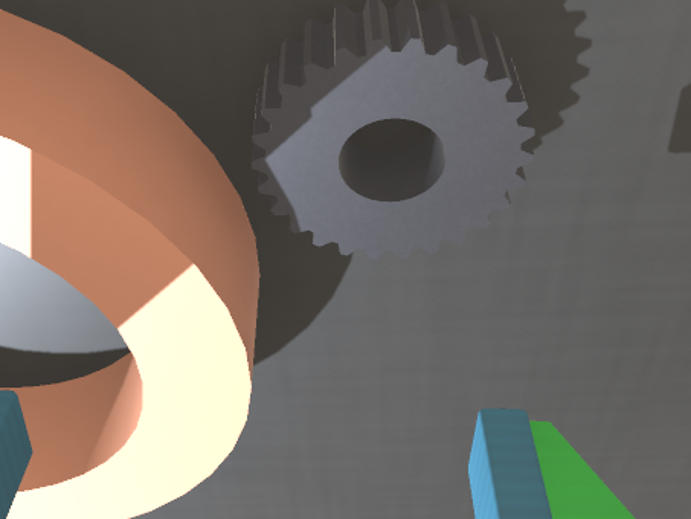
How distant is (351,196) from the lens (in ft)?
0.383

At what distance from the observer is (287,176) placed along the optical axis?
11.4cm

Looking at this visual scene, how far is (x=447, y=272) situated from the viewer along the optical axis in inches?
5.74

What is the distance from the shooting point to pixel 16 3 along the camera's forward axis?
0.345 feet

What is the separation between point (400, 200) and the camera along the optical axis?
118mm

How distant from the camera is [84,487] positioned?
151mm

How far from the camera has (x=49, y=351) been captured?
0.160m

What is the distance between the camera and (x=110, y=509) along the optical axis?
15.7cm

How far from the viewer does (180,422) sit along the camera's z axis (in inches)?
5.34

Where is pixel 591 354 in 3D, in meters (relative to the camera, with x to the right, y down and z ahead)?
(0.049, 0.019, 0.164)
